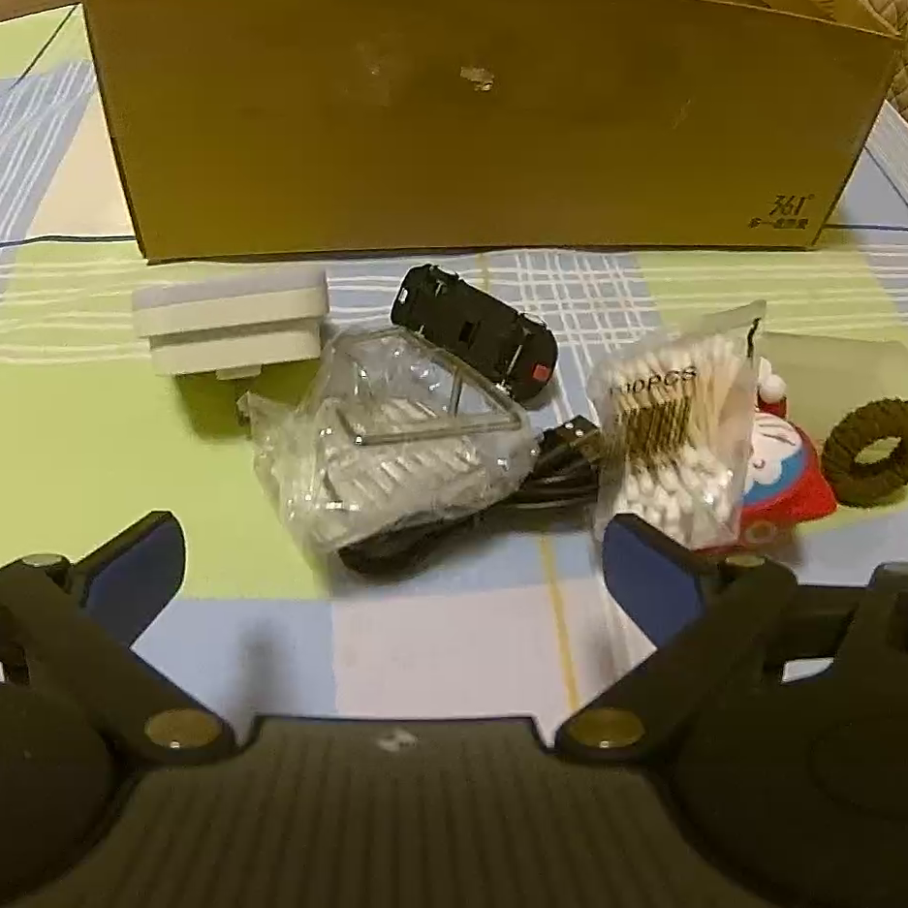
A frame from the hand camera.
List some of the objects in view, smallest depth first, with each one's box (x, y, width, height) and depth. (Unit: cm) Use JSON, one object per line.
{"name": "clear plastic bag", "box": [240, 329, 297, 225], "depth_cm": 18.6}
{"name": "clear plastic bag", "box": [588, 302, 177, 246], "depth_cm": 20.9}
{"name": "black cable", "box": [337, 417, 264, 163], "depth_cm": 22.0}
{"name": "black plastic device", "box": [391, 265, 167, 137], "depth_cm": 25.7}

